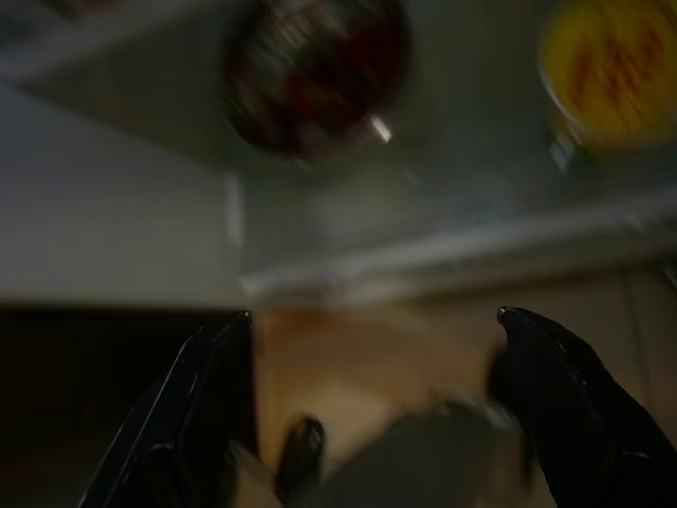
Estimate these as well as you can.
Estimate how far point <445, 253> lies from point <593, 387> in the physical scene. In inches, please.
13.7 inches
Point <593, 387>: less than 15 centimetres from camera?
yes
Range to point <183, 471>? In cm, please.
6.9 centimetres
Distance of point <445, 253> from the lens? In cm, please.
41.9 centimetres
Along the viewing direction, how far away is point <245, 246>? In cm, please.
47.9 centimetres
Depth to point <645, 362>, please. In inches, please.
20.2 inches
